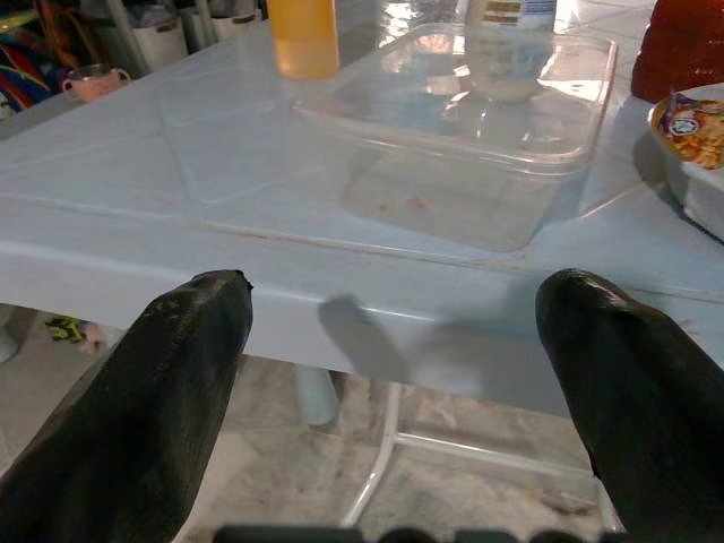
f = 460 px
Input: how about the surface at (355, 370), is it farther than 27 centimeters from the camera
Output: no
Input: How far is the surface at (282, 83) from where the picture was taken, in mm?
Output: 350 millimeters
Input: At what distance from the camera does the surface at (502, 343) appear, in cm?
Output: 15 centimeters
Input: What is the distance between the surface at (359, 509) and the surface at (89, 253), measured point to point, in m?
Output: 0.73 meters
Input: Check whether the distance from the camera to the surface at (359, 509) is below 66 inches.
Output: yes
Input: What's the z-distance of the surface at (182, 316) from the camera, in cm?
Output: 7 centimeters
